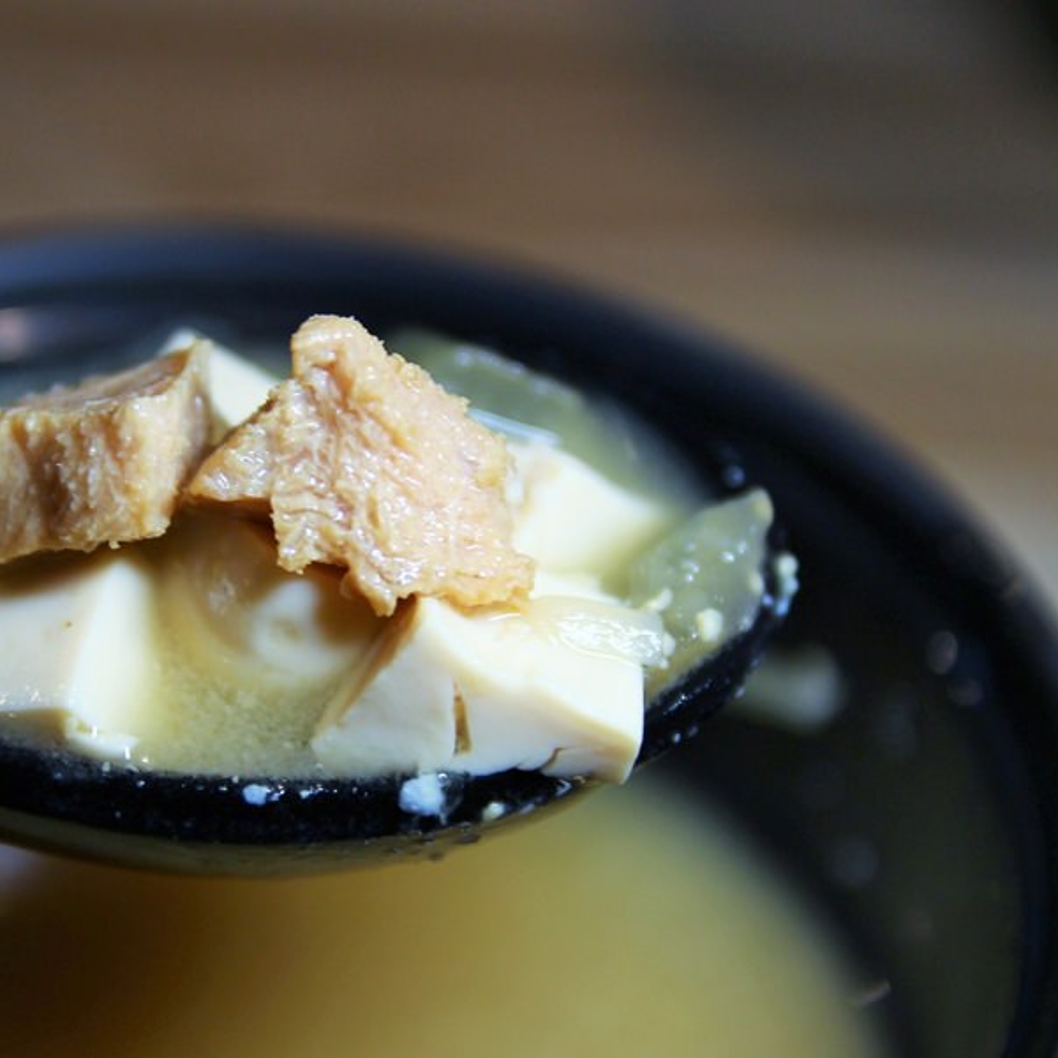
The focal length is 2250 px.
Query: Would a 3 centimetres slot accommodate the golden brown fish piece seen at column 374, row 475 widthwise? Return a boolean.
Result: True
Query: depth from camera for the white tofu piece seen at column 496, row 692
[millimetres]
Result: 110 millimetres.
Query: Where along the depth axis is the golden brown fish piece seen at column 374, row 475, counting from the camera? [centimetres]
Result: 11 centimetres.
